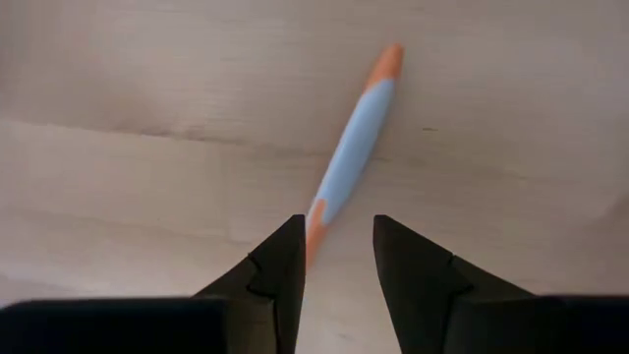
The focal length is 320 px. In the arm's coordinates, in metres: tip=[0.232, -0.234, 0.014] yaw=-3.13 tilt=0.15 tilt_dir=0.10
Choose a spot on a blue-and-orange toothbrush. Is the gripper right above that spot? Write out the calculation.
Blue-and-orange toothbrush: pixel (355, 138)
Going straight down, the gripper lands at: (347, 196)
Gap right in the picture ~ 0.001 m
Gap up in the picture ~ 0.025 m
Picture right, in the arm's axes = (cos(yaw), sin(yaw)) = (cos(-3.13), sin(-3.13)) = (-1.000, -0.012)
Picture up, in the arm's axes = (-sin(yaw), cos(yaw)) = (0.012, -1.000)
Move = gap right * picture right + gap up * picture up = 0.001 * (-1.000, -0.012) + 0.025 * (0.012, -1.000) = (-0.001, -0.025) m
Target = tip + move = (0.232, -0.234) + (-0.001, -0.025) = (0.231, -0.259) m
Distance to move = sqrt((-0.001)**2 + (-0.025)**2) = 0.025 m
Lined up (within 0.02 m)? 0.025 >= 0.02, so no
